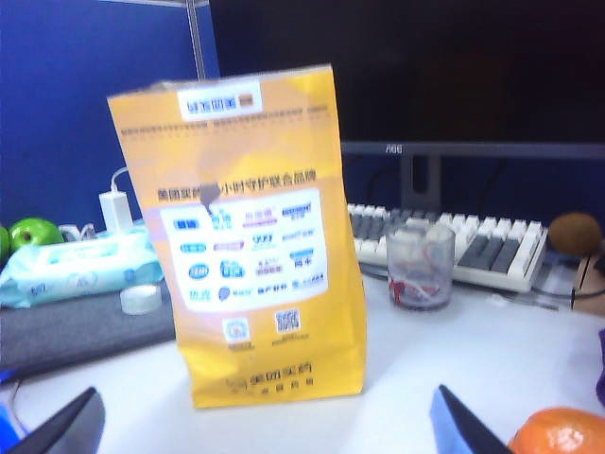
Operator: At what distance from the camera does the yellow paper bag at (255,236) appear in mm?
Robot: about 310 mm
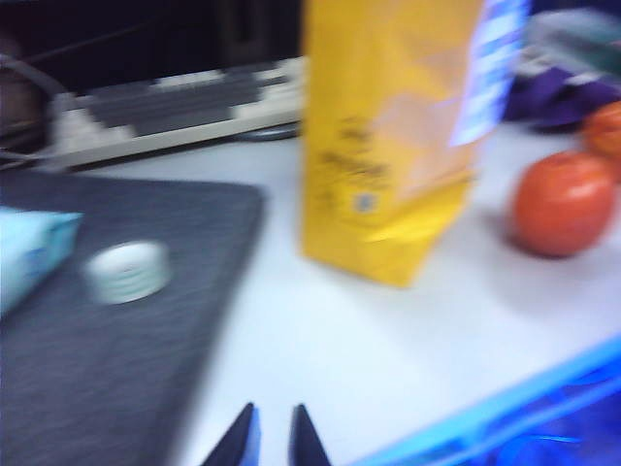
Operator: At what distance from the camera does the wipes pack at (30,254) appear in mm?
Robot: about 289 mm
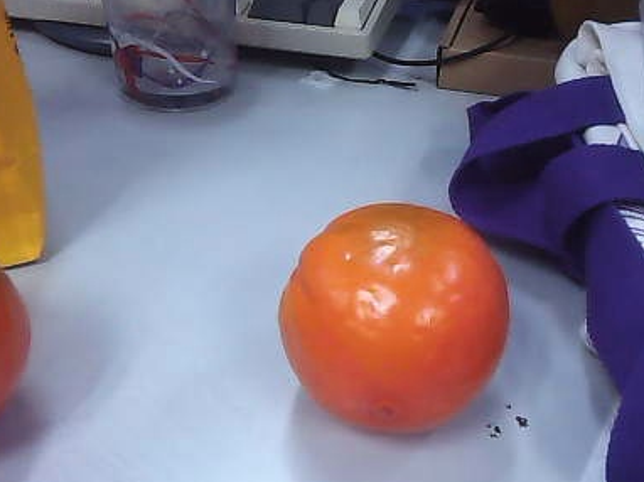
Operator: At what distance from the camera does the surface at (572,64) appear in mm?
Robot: about 382 mm
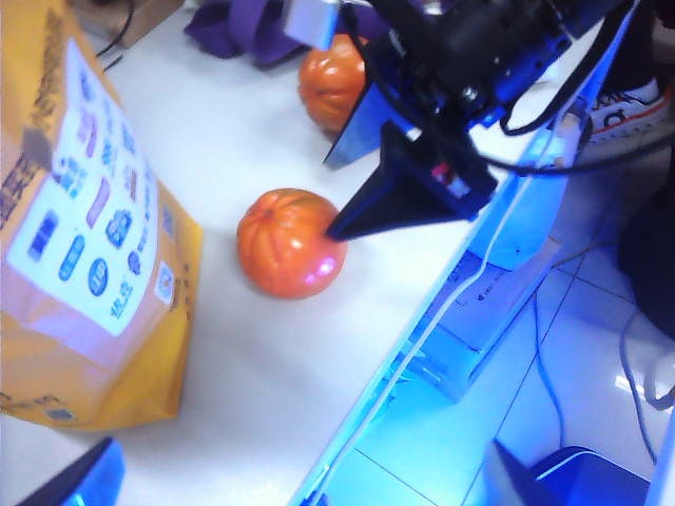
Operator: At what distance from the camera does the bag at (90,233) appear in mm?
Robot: about 206 mm
